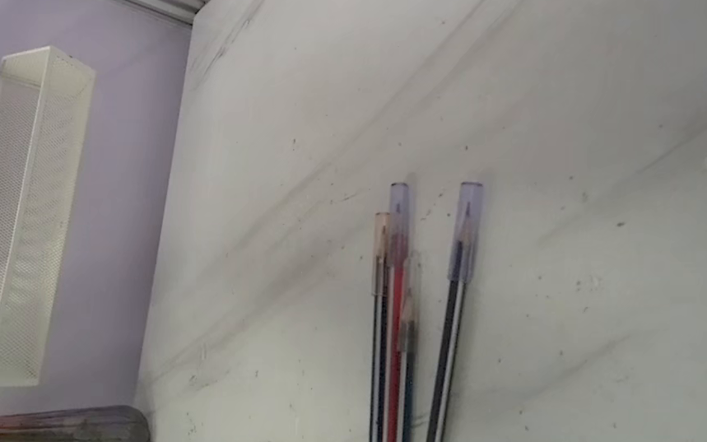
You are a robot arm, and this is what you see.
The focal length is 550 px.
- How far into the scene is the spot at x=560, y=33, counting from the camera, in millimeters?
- It's roughly 294mm from the lens.
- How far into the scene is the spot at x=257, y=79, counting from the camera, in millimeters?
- It's roughly 538mm from the lens.
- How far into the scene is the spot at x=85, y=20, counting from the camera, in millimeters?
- It's roughly 674mm from the lens.
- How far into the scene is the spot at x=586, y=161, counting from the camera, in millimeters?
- It's roughly 273mm from the lens.
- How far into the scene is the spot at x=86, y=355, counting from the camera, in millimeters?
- It's roughly 648mm from the lens.
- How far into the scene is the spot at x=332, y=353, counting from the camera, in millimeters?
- It's roughly 373mm from the lens.
